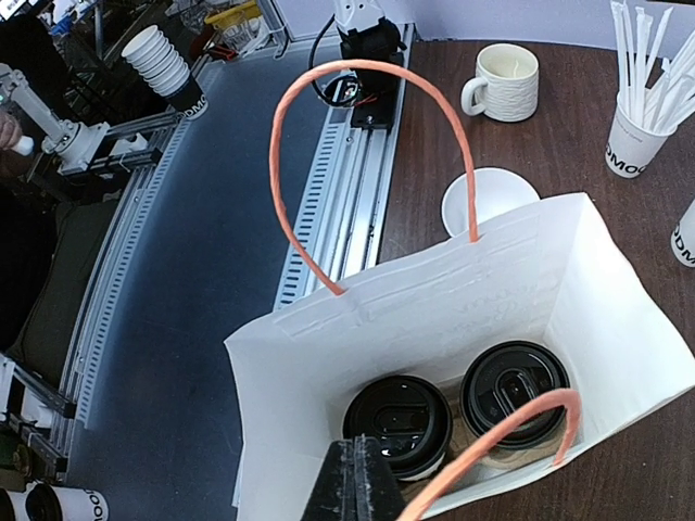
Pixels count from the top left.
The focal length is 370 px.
How far away does the spot at pixel (203, 182) sit from the point where this was shot? No need to be exact. Roughly 62 cm.
Check which of the spot at pixel (343, 53) and the spot at pixel (110, 102) is farther from the camera. The spot at pixel (110, 102), it's more distant.
Which of the spot at pixel (525, 429) and the spot at pixel (210, 284) is the camera farther from? The spot at pixel (210, 284) is deeper.
between the spot at pixel (516, 506) and the spot at pixel (576, 59) which is further from camera The spot at pixel (576, 59), by depth.
